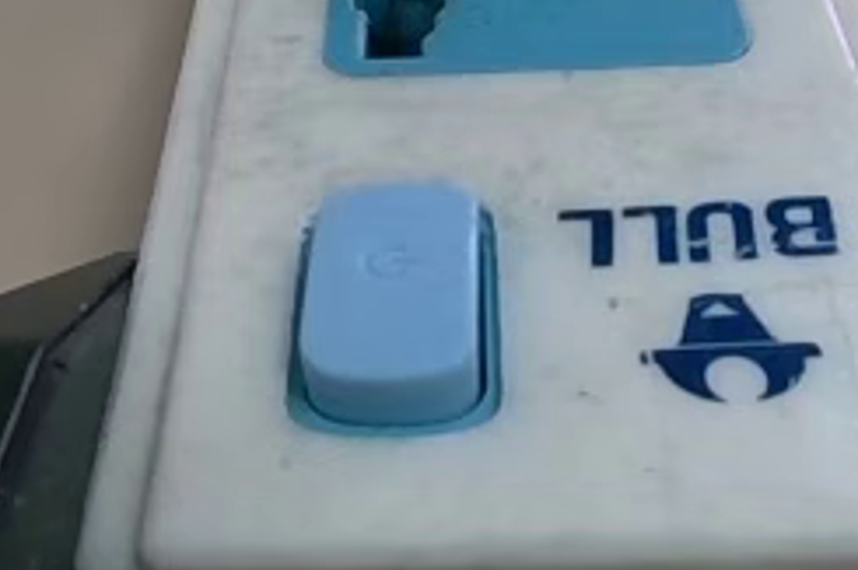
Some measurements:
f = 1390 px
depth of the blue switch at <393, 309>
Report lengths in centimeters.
Somewhere near 8.4 cm.
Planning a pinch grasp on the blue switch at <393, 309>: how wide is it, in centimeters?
I'd put it at 1.1 cm.
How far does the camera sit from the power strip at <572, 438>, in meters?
About 0.080 m.
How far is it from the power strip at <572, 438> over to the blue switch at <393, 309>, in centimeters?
approx 1.3 cm
